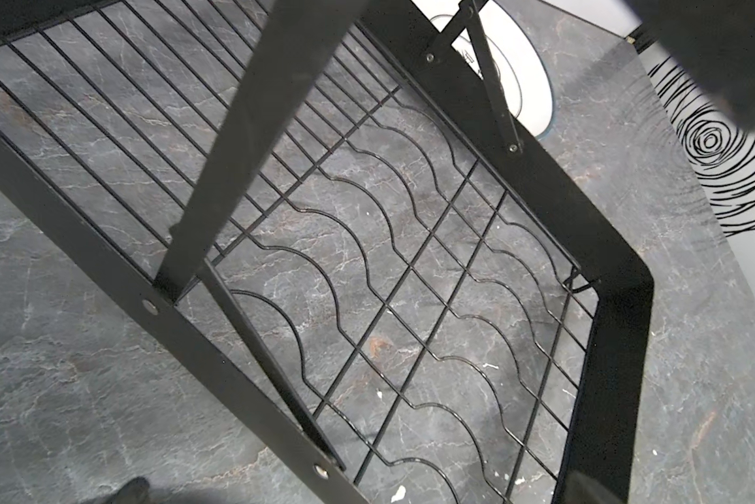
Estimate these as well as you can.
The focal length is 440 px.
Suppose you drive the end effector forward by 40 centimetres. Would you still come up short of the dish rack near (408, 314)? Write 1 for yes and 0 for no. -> 0
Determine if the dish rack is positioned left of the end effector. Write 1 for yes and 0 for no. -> 0
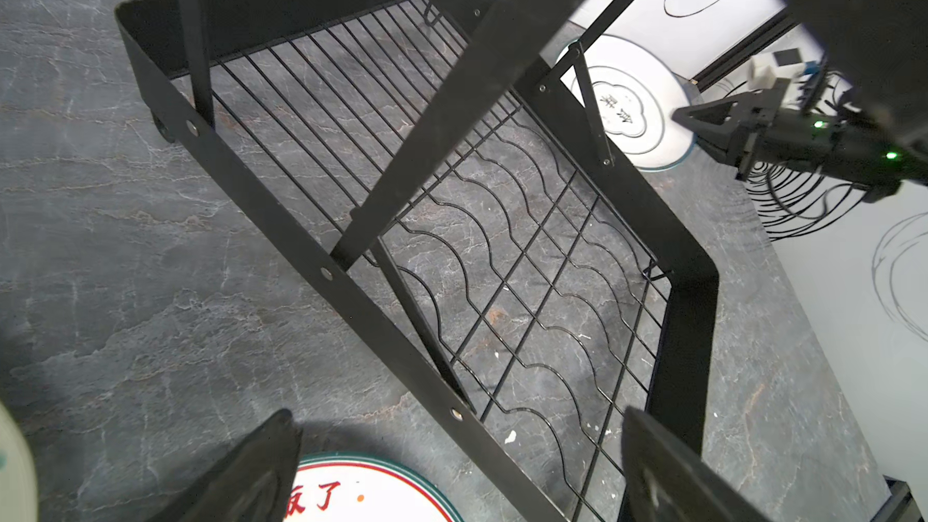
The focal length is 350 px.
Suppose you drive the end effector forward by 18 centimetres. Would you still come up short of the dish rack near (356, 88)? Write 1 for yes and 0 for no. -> 1
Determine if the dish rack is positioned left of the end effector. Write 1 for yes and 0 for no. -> 1
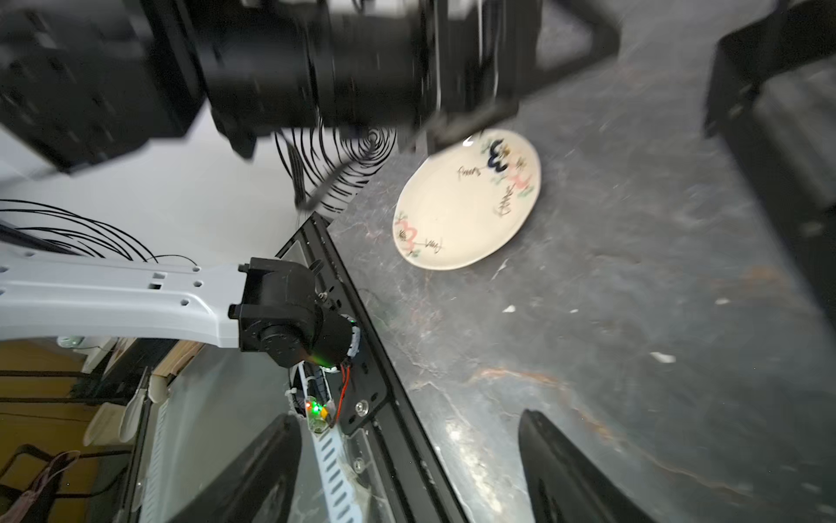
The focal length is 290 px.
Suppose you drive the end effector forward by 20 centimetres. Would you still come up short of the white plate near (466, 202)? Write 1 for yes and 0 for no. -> 1
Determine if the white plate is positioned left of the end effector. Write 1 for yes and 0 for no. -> 0
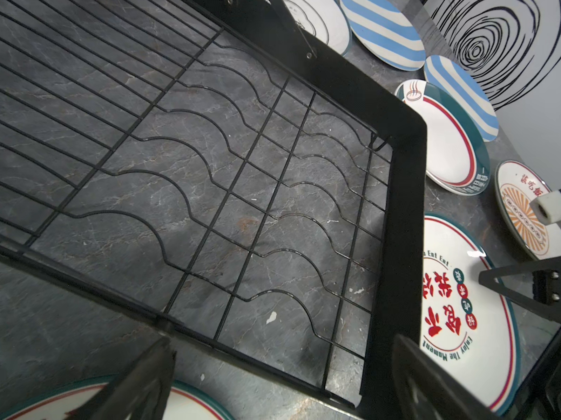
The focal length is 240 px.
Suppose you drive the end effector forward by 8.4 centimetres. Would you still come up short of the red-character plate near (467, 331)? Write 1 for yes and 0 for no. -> 1
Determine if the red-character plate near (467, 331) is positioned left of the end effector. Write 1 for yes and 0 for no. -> 0
